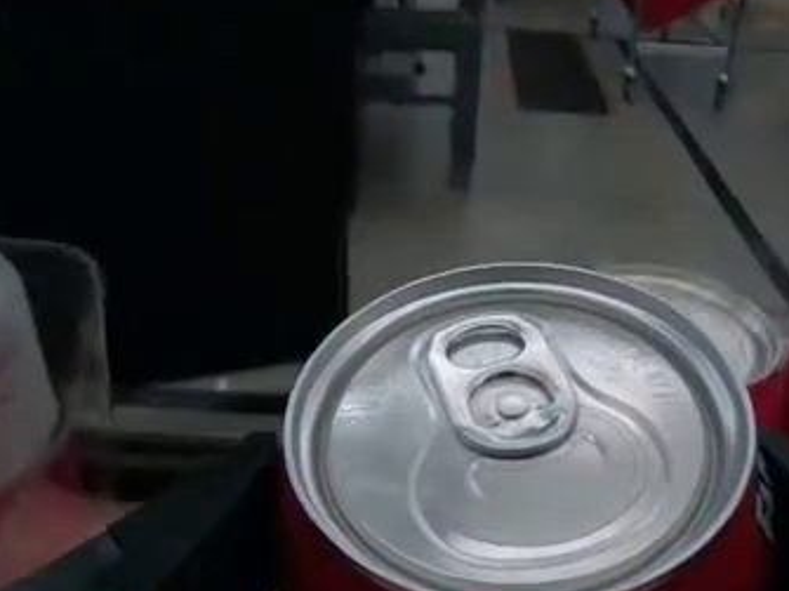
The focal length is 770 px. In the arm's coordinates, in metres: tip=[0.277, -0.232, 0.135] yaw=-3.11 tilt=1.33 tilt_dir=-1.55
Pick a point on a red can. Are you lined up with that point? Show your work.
Red can: at (526, 516)
Going straight down, the gripper lands at: (502, 457)
Error right in the picture ≈ -0.001 m
Error up in the picture ≈ -0.024 m
Picture right, in the arm's axes = (cos(yaw), sin(yaw)) = (cos(-3.11), sin(-3.11)) = (-1.000, -0.032)
Picture up, in the arm's axes = (-sin(yaw), cos(yaw)) = (0.032, -1.000)
Move = error right × picture right + error up × picture up = -0.001 × (-1.000, -0.032) + (-0.024) × (0.032, -1.000) = (0.000, 0.024) m
Goal = tip + move = (0.277, -0.232) + (0.000, 0.024) = (0.277, -0.208) m
Distance to move = √(0.000² + 0.024²) = 0.024 m
Lined up (within 0.02 m)? 0.024 ≥ 0.02, so no
